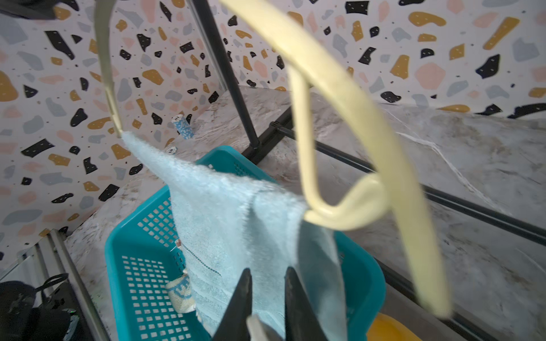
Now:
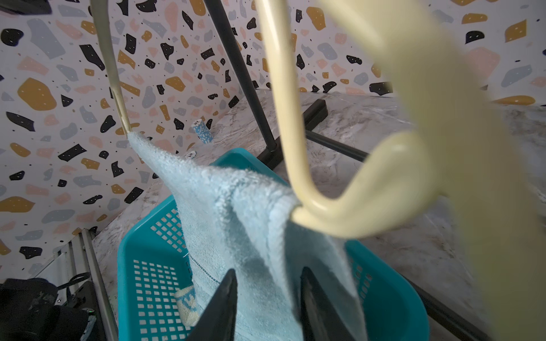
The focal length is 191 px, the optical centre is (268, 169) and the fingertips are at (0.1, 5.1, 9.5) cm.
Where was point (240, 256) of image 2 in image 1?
[251, 245]
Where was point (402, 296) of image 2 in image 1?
[367, 267]
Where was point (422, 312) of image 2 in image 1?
[382, 281]
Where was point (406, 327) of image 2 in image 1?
[370, 290]
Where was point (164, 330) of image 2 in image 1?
[158, 318]
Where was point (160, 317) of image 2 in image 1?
[154, 307]
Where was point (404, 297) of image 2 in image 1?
[369, 269]
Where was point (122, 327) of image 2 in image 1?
[120, 319]
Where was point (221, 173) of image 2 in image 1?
[242, 182]
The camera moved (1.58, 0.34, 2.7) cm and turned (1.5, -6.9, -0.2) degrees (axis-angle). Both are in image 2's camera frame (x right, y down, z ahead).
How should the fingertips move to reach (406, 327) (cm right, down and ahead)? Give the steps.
In image 1: (370, 290)
Lens distortion: small
Corrected for the turn = (370, 290) rotated by (-1.5, 6.9, 0.2) degrees = (404, 307)
Disparity in y = 307 - 327 = -20 px
Pixels from centre = 307 - 169 = 138 px
Depth = (focal length * move down - pixels from centre * move ahead) / disparity = (191 * 0.34 - 138 * 2.7) / (-20) = (64.94 - 372.6) / (-20) = -307.66 / (-20) = 15.4 cm
Right of the camera ≈ 11.1 cm
Down from the camera ≈ 11.9 cm
From the fingertips = (right, down, depth) - fingertips = (11.1, 11.9, 15.4) - (0.1, 5.1, 9.5) = (11.0, 6.8, 5.9) cm
Would the fingertips close on that exact spot? no
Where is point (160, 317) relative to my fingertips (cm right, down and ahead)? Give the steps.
In image 1: (154, 307)
Lens distortion: small
Corrected for the turn = (154, 307) rotated by (-1.5, 6.9, 0.2) degrees = (181, 306)
Disparity in x = 181 - 160 = 21 px
Pixels from centre = 181 - 268 = -87 px
Depth = (focal length * move right - pixels from centre * move ahead) / disparity = (191 * 1.58 - (-87) * 2.7) / 21 = (301.78 - (-234.9)) / 21 = 536.68 / 21 = 25.6 cm
Right of the camera ≈ -14.5 cm
Down from the camera ≈ 18.6 cm
From the fingertips = (right, down, depth) - fingertips = (-14.5, 18.6, 25.6) - (0.1, 5.1, 9.5) = (-14.6, 13.5, 16.1) cm
Would the fingertips close on that exact spot? no
